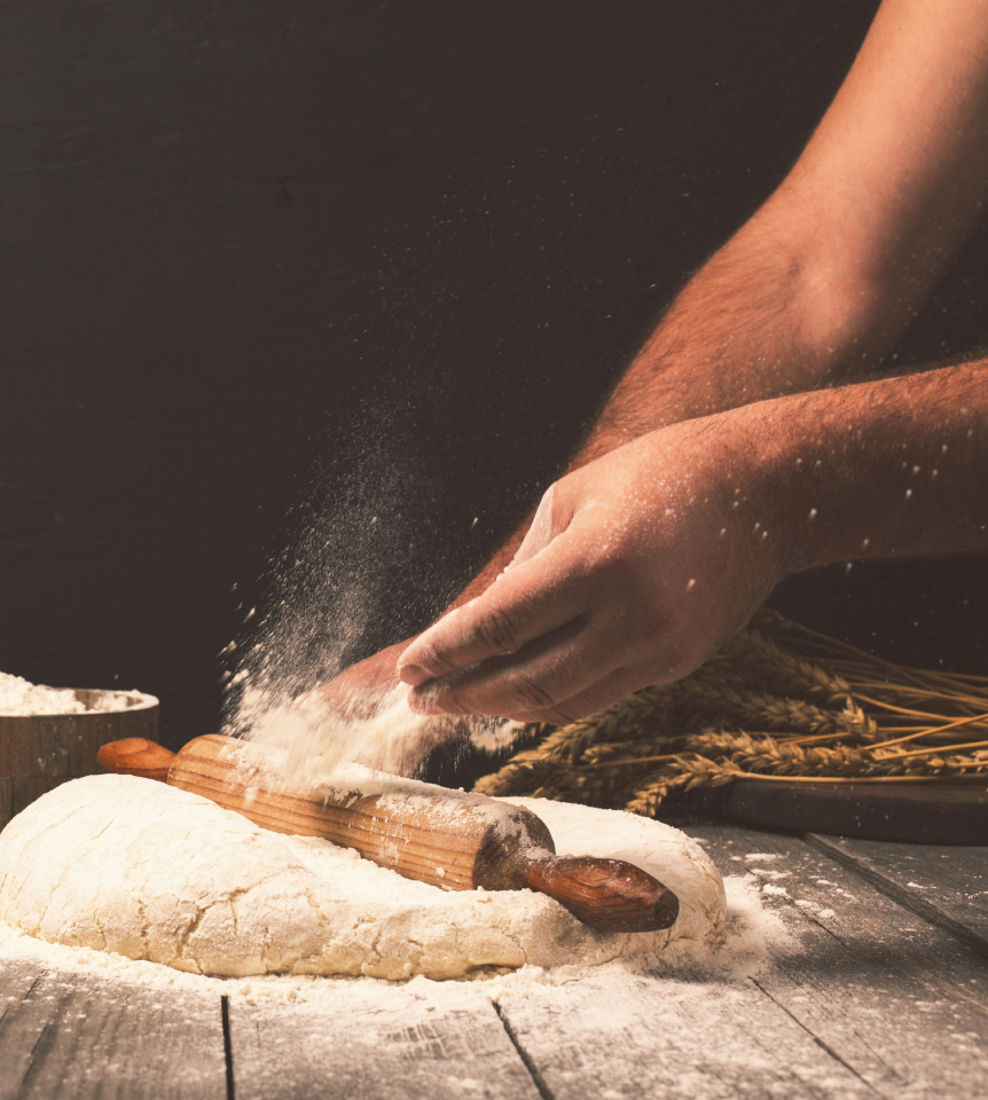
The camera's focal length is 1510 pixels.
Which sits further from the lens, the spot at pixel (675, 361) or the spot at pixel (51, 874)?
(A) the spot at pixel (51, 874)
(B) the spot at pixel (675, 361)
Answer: (B)
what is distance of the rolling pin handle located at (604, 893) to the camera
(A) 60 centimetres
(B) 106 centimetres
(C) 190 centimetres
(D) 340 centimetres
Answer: (A)
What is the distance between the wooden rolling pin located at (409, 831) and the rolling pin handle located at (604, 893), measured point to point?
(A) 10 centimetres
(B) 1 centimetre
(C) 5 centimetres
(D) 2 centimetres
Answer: (A)
